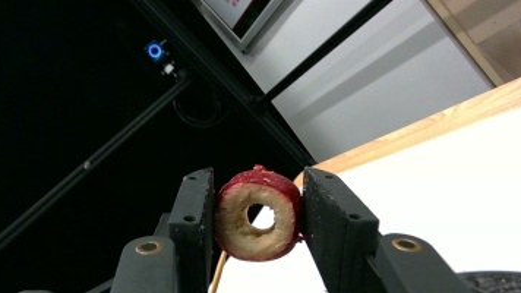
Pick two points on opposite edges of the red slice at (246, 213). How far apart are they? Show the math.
Real size: about 2.3 cm
Edge pixels: (215, 213), (297, 213)
Size in pixels = 297 - 215 = 82 px
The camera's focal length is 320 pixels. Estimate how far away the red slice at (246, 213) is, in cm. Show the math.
Depth = focal length * real size / size in pixels = 320 * 2.3 / 82 = 9.0 cm
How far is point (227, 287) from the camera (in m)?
0.467
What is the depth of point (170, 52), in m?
1.493
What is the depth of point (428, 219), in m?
0.261
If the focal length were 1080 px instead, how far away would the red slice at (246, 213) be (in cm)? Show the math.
Depth = focal length * real size / size in pixels = 1080 * 2.3 / 82 = 30.3 cm
